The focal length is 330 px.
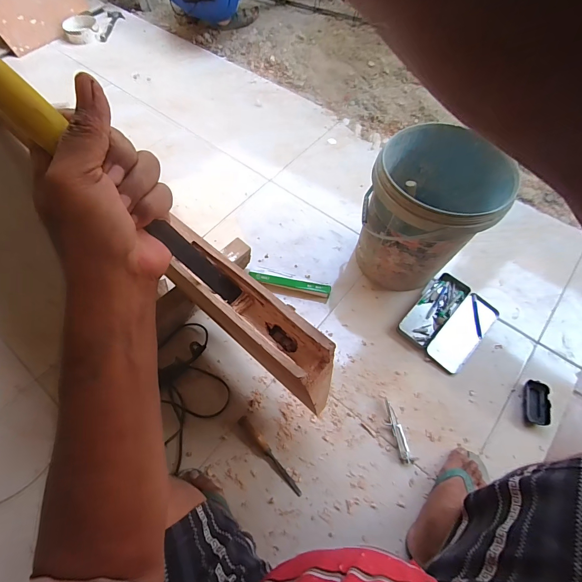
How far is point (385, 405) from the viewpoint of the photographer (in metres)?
0.880

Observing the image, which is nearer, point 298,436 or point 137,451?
point 137,451

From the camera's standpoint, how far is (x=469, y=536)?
47.5 centimetres

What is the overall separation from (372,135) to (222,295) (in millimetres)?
1358

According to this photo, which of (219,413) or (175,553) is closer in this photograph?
(175,553)

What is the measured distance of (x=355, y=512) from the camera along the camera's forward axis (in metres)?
0.773

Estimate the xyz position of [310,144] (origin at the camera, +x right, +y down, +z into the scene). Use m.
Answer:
(0.071, -0.604, 1.373)

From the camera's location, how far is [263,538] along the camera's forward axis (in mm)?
734

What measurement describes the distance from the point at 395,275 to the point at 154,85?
141.7 centimetres

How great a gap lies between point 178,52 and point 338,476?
6.555 feet

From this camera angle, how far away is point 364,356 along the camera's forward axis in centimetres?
95.9

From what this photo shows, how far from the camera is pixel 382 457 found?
0.833 meters

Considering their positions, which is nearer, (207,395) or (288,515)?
(288,515)

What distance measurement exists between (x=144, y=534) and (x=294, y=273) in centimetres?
84.1

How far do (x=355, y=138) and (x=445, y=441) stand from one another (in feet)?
3.802

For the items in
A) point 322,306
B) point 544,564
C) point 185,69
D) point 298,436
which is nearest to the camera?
point 544,564

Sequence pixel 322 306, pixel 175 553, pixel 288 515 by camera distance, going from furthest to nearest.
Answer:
pixel 322 306, pixel 288 515, pixel 175 553

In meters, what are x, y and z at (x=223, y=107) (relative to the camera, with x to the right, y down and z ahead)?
(-0.309, -0.813, 1.441)

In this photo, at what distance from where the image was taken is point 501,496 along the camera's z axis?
0.457m

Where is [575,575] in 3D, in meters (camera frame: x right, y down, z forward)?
(0.287, 0.290, 0.363)

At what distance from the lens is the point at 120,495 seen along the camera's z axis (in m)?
0.241

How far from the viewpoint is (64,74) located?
1.450 metres

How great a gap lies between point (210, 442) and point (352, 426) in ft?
1.185
